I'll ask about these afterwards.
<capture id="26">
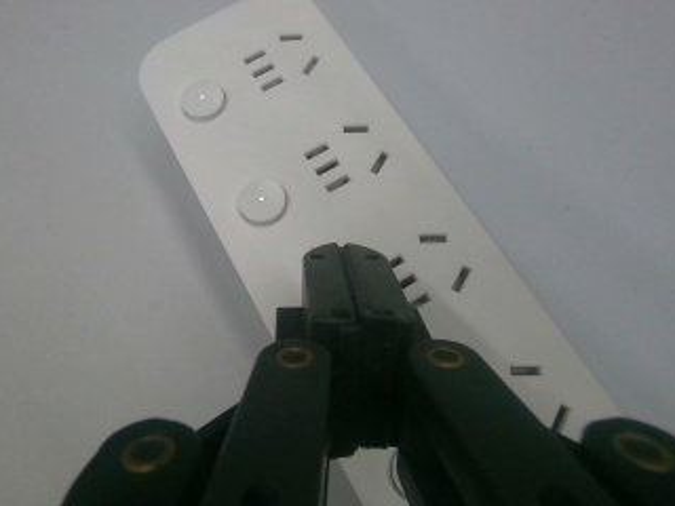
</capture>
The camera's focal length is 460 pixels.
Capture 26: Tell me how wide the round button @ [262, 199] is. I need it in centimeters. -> 1.4 centimetres
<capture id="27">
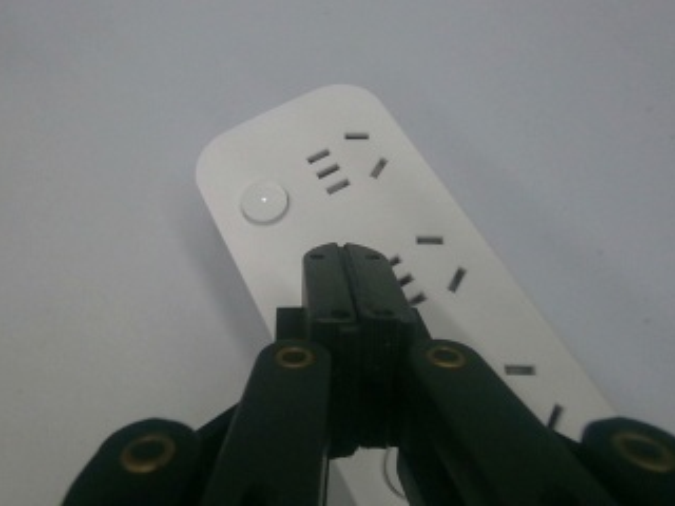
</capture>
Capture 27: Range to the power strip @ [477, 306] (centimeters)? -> 12.2 centimetres
